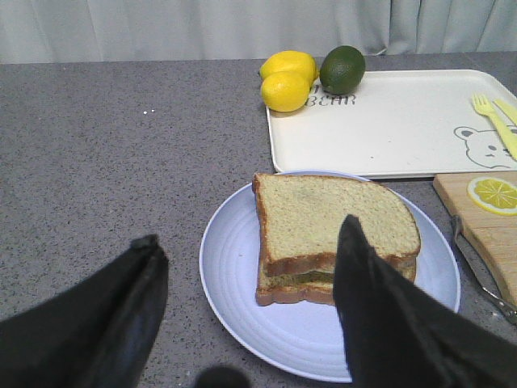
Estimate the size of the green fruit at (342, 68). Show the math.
Real span ≈ 7.4 cm
Edge pixels: (331, 93), (353, 48)
Span in pixels = √((353 - 331)² + (93 - 48)²) = 50 px
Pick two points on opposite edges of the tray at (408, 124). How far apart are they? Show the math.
Real span ≈ 31.3 cm
Edge pixels: (269, 128), (489, 121)
Span in pixels = √((489 - 269)² + (128 - 121)²) = 220 px
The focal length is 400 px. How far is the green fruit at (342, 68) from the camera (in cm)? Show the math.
Depth = focal length × real span / span in pixels = 400 × 7.4 / 50 = 59.2 cm
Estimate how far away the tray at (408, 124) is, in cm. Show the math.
Depth = focal length × real span / span in pixels = 400 × 31.3 / 220 = 56.9 cm
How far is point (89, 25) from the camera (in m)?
0.679
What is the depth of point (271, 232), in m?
0.324
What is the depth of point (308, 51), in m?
0.743
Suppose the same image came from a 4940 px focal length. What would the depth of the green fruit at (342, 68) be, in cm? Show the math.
Depth = focal length × real span / span in pixels = 4940 × 7.4 / 50 = 731.1 cm
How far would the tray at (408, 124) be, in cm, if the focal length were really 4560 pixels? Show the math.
Depth = focal length × real span / span in pixels = 4560 × 31.3 / 220 = 648.8 cm
